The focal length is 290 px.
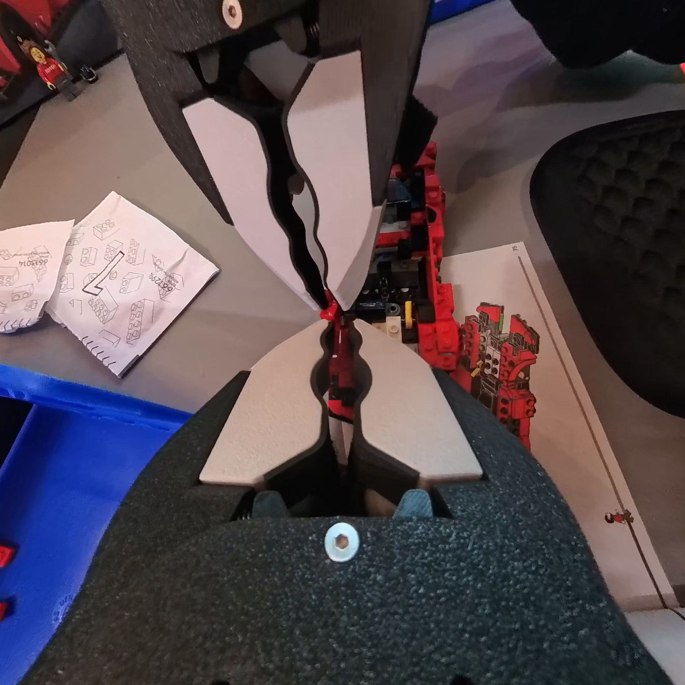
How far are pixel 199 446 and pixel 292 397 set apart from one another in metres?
0.027

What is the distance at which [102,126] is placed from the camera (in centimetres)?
27.5

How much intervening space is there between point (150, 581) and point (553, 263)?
0.219 meters

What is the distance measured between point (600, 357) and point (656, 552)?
0.285 feet

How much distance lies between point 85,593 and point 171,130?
0.433 feet

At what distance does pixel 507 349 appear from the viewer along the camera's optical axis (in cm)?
15.9

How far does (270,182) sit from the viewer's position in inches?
4.21

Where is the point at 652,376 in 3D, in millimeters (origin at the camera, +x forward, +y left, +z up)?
(136, -147, -16)

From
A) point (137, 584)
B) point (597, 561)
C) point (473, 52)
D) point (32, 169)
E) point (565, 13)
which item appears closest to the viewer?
point (137, 584)

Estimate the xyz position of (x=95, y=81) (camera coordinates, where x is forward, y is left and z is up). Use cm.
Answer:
(30.2, 26.0, 27.5)

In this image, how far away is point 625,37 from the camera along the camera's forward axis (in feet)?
0.554

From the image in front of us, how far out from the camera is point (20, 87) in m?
0.284

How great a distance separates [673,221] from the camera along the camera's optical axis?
151 millimetres

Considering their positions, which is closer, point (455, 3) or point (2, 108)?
point (455, 3)

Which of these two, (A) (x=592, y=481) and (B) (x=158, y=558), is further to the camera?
(A) (x=592, y=481)

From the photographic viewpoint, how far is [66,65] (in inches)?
11.48

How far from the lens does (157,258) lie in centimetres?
20.4

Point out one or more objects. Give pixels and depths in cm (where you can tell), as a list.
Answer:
- minifigure (50,72): 27.5 cm
- blue parts bin (55,482): 16.4 cm
- open instruction booklet (578,426): 14.2 cm
- black mesh seat (622,252)
